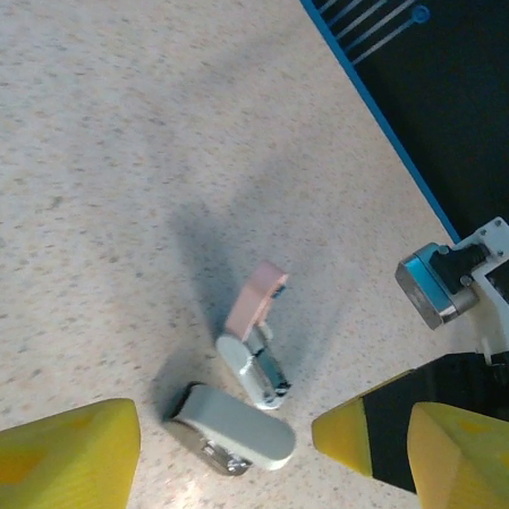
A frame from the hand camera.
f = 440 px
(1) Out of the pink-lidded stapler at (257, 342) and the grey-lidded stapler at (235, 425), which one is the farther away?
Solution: pink-lidded stapler
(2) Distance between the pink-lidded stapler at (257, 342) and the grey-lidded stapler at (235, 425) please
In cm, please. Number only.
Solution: 6.2
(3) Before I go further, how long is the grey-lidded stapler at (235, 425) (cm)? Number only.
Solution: 6.9
